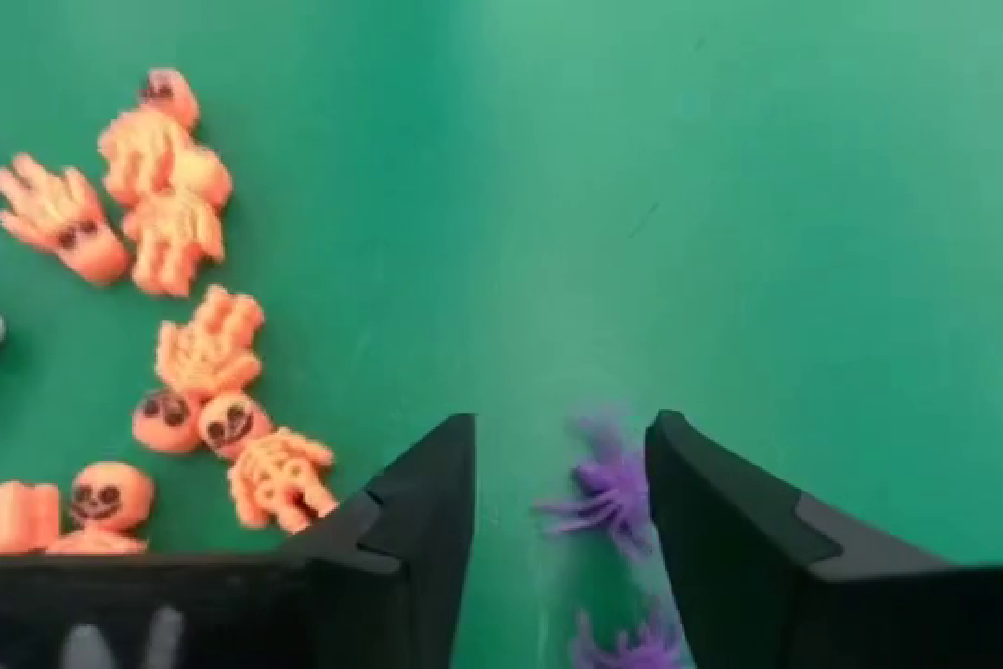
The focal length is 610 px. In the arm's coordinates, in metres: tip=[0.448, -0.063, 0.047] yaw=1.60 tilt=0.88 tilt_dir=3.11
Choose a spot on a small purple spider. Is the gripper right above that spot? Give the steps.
Small purple spider: pixel (604, 487)
Where the gripper would land: (544, 478)
Error right in the image ≈ 0.013 m
Error up in the image ≈ -0.002 m
Image right, in the arm's axes = (cos(yaw), sin(yaw)) = (cos(1.60), sin(1.60)) = (-0.029, 1.000)
Image up, in the arm's axes = (-sin(yaw), cos(yaw)) = (-1.000, -0.029)
Move = error right * image right + error up * image up = 0.013 * (-0.029, 1.000) + (-0.002) * (-1.000, -0.029) = (0.002, 0.013) m
Target = tip + move = (0.448, -0.063) + (0.002, 0.013) = (0.450, -0.050) m
Length of the move = sqrt(0.002^2 + 0.013^2) = 0.013 m
Lined up (within 0.02 m)? 0.013 < 0.02, so yes
